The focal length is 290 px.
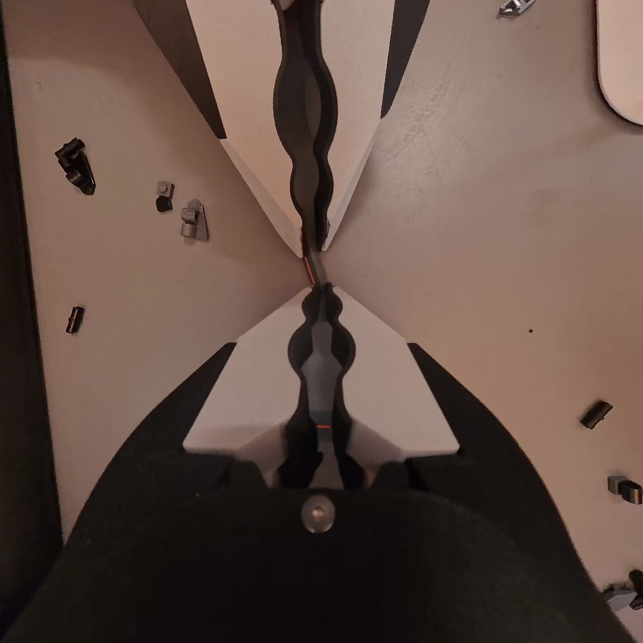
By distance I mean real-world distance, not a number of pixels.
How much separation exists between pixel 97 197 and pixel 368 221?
161 mm

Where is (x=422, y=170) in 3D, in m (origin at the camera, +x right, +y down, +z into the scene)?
(0.055, -0.082, 0.152)

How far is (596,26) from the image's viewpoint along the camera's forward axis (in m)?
0.140

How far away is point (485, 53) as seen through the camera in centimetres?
14.5

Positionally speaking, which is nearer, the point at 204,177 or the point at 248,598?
the point at 248,598

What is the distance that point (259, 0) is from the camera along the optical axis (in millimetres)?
80

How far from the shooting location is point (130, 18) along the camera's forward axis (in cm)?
16.0

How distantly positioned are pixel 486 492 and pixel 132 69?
9.88 inches

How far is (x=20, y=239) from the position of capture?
17.0cm

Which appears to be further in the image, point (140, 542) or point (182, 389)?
point (182, 389)

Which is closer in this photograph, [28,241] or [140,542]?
[140,542]

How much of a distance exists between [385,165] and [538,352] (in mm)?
130

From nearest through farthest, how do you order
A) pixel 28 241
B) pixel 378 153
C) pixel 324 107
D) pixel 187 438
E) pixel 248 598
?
pixel 248 598
pixel 187 438
pixel 324 107
pixel 378 153
pixel 28 241

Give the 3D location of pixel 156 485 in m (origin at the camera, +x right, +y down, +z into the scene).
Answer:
(-0.033, 0.032, 0.058)

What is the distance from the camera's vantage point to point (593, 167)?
0.145 meters

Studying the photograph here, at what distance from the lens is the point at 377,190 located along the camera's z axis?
155mm

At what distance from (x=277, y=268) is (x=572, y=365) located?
0.168 m

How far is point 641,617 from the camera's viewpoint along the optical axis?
157 millimetres

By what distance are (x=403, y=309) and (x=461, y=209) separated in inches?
2.42

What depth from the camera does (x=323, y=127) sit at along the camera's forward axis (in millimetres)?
117

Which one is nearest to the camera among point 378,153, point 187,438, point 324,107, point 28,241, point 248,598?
point 248,598

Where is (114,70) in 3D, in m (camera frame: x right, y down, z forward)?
(-0.119, -0.146, 0.163)

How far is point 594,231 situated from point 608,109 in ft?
0.201
